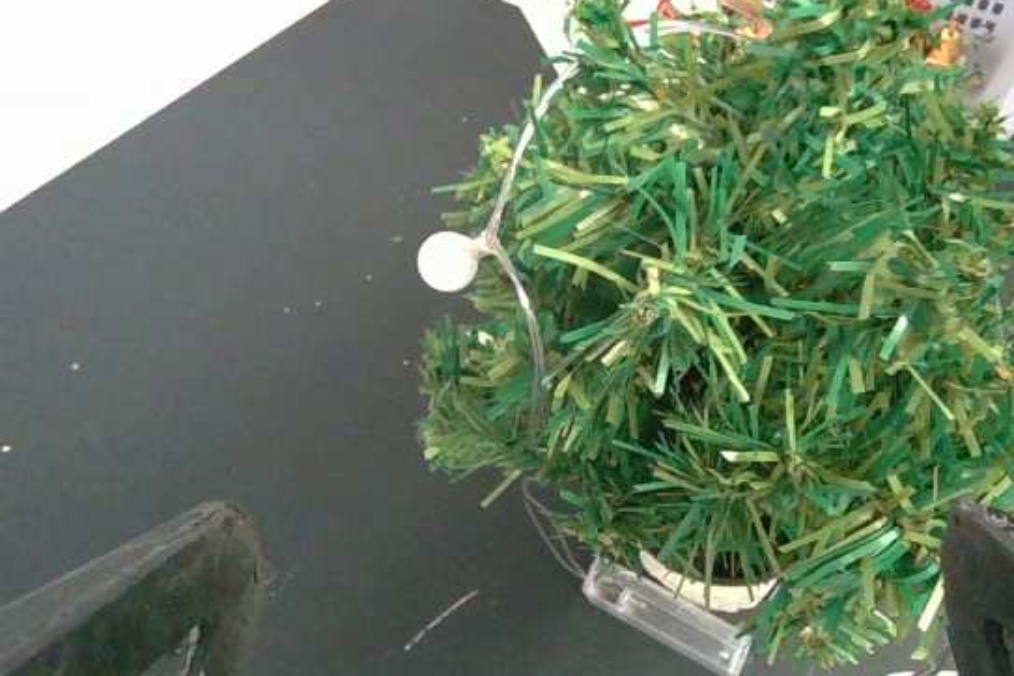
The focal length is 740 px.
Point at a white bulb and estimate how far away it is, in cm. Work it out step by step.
Pixel: (445, 260)
Edges: (438, 290), (457, 233)
Size in pixels = √((457 - 438)² + (290 - 233)²) = 60 px
Actual size ≈ 1.6 cm
Distance = focal length · actual size / size in pixels = 740 · 1.6 / 60 = 19.7 cm
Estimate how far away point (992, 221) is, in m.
0.185
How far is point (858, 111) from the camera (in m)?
0.141
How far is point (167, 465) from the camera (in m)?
0.415
